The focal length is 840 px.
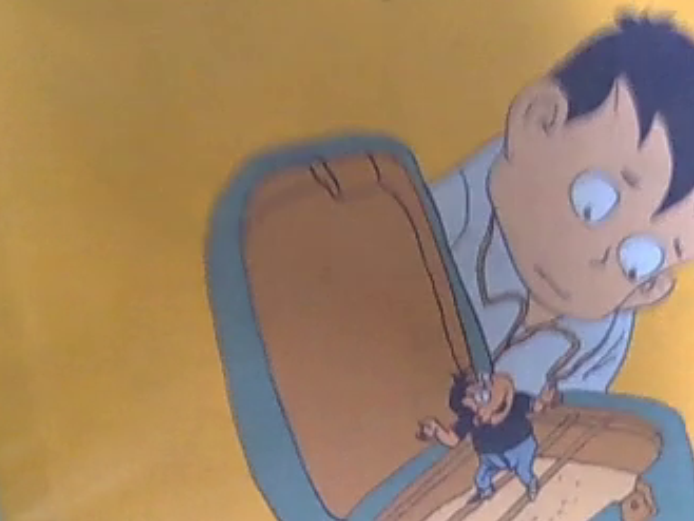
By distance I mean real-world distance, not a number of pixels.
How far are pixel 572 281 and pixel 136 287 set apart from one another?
6.8 centimetres

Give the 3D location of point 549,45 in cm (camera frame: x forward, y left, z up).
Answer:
(13.0, -3.0, 3.2)

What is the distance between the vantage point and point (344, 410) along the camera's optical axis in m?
0.121

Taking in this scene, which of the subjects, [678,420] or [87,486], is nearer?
[87,486]

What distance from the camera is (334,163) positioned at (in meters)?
0.119

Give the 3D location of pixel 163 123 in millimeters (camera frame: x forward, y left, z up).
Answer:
(110, 24, 18)

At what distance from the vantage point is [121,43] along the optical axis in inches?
4.25

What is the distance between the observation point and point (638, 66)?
0.135 metres

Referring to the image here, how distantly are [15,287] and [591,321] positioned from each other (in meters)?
0.087

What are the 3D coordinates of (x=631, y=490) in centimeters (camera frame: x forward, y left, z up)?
(13.8, -4.8, -3.9)

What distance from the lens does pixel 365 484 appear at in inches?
4.81

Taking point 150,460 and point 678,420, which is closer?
point 150,460

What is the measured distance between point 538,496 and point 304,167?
0.064m

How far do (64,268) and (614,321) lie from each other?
8.5 cm

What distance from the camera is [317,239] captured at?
0.119 m

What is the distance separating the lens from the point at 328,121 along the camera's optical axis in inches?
4.67

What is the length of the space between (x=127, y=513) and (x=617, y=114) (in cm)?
9.5

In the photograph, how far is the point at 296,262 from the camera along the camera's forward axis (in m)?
0.118

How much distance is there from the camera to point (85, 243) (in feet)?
0.353

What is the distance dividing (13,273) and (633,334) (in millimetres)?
95

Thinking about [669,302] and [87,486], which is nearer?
[87,486]
